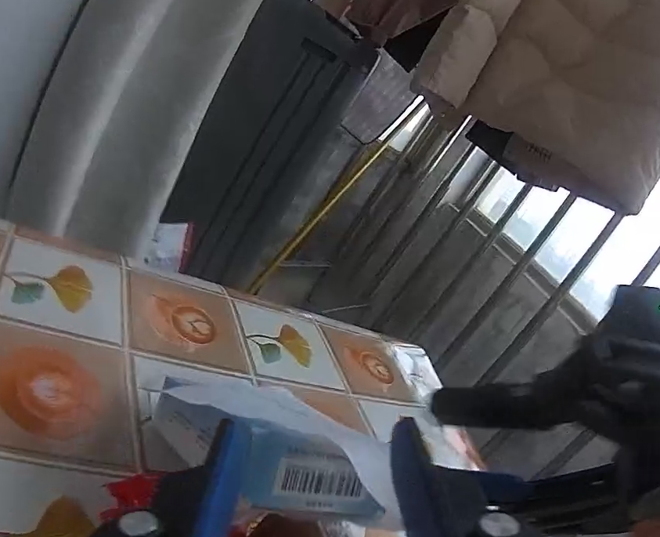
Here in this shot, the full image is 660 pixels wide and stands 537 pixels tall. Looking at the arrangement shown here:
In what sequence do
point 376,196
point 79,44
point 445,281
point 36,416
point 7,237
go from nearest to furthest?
point 36,416 → point 7,237 → point 79,44 → point 445,281 → point 376,196

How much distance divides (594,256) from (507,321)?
0.977ft

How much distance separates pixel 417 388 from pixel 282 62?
0.624 metres

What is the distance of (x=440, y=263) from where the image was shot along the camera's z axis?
1.481 meters

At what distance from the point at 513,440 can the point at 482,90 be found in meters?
0.809

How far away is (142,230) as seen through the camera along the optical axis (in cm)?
80.5

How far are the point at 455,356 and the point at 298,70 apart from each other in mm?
870

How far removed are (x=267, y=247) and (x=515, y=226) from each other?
2.306 feet

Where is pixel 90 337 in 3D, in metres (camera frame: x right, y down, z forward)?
(-0.156, 0.042, 0.283)

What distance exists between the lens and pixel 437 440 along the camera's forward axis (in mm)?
422

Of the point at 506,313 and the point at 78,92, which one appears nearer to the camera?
the point at 78,92

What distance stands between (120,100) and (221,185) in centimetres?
27.4

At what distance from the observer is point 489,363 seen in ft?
3.973

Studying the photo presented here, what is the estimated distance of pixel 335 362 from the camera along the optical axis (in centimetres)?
43.8

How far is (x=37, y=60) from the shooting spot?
61.1 cm

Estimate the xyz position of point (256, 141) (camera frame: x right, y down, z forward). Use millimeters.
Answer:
(-138, -243, 889)

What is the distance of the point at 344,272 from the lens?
176.3cm

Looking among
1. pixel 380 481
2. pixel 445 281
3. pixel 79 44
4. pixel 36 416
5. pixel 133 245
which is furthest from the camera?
pixel 445 281

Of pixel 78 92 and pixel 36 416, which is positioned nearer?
pixel 36 416

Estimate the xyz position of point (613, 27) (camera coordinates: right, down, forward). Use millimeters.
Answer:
(535, -469, 713)

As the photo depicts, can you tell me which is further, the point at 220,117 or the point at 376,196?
the point at 376,196

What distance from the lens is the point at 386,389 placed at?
449mm

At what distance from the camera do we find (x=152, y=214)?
803 millimetres
